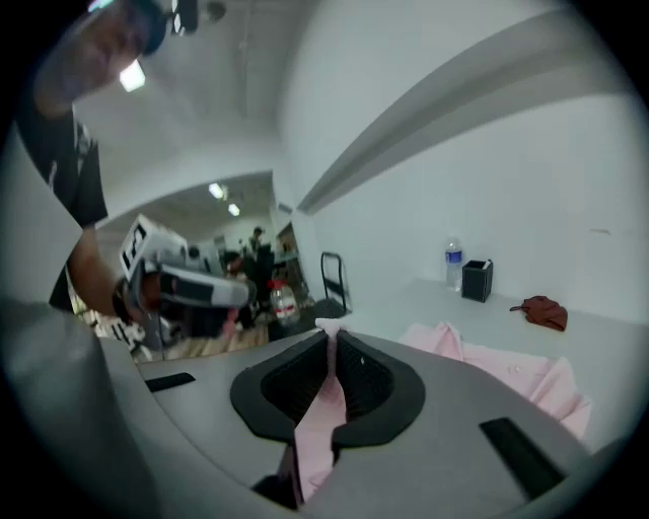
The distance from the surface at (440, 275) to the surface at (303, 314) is 149.3cm.
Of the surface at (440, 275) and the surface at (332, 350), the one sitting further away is the surface at (440, 275).
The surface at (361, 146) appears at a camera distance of 69.6cm.
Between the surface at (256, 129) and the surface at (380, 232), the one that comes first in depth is the surface at (380, 232).
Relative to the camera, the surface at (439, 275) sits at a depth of 59.8cm.
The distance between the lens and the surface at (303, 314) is 171.3cm.
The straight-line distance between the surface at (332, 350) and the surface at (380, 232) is 87.3cm.
